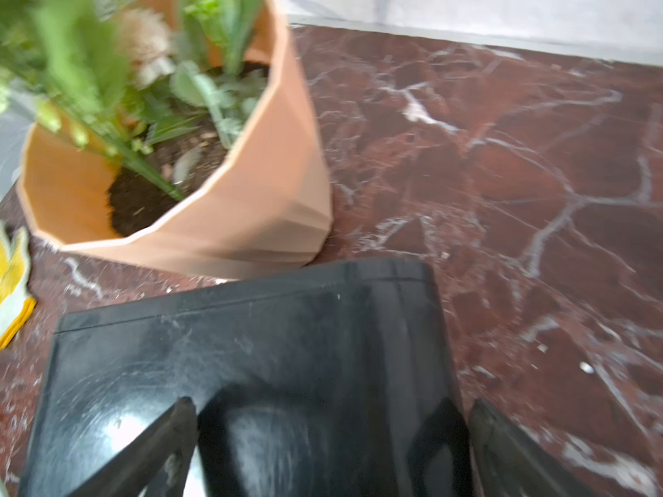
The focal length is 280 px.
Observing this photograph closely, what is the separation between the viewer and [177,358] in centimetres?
11.2

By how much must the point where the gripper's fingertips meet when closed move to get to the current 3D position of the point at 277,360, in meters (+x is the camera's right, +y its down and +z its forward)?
(-0.019, -0.014, 0.005)

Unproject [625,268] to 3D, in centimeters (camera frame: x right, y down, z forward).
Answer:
(23.8, 1.5, 22.7)

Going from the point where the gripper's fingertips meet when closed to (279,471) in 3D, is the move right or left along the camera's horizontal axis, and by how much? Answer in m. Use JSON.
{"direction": "left", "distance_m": 0.017}

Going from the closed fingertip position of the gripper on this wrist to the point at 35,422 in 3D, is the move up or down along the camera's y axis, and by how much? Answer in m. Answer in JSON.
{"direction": "down", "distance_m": 0.024}

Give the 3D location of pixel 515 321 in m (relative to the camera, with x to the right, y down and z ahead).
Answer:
(0.157, 0.058, 0.238)

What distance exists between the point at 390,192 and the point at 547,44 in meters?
0.227

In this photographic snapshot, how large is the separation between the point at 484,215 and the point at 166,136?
282 mm

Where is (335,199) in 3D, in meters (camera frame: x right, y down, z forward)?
(0.005, -0.052, 0.322)

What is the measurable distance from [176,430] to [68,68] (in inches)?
7.17

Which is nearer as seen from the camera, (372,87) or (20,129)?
(372,87)

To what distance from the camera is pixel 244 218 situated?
17.6 cm

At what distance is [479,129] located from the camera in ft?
0.978

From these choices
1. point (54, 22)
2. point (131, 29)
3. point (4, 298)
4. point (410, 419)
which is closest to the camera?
point (410, 419)

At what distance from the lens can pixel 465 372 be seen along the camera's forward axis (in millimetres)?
238

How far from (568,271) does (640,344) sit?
0.211ft

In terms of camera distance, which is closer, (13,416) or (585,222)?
(585,222)

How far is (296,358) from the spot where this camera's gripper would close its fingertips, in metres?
0.020

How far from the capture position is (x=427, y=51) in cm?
34.8

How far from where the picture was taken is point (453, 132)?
1.002 ft

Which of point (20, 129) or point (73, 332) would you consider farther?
point (20, 129)

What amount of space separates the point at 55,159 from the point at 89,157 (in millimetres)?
23

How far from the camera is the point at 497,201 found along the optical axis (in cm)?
27.1

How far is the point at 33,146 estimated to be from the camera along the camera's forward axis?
0.193 meters

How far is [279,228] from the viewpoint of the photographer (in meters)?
0.212

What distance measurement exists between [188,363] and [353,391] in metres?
0.067

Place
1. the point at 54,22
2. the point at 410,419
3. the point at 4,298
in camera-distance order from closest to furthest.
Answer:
the point at 410,419 < the point at 54,22 < the point at 4,298
